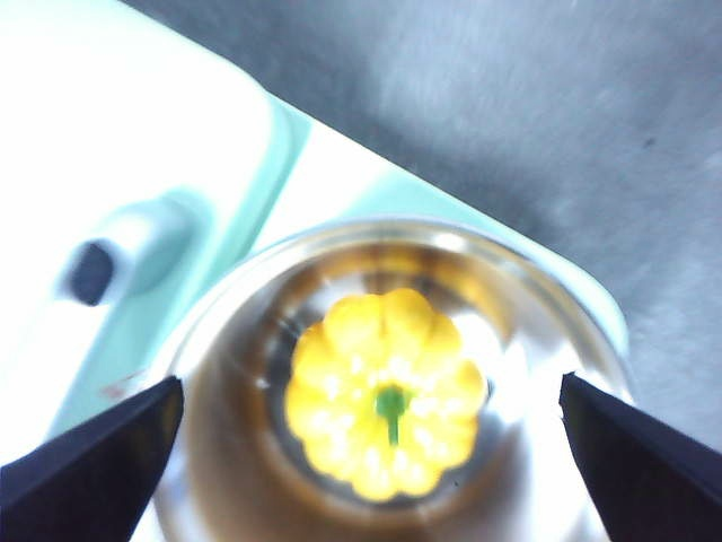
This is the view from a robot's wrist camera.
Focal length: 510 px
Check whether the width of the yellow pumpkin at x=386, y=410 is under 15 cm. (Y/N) Y
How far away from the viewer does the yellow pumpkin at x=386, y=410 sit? 7.4 in
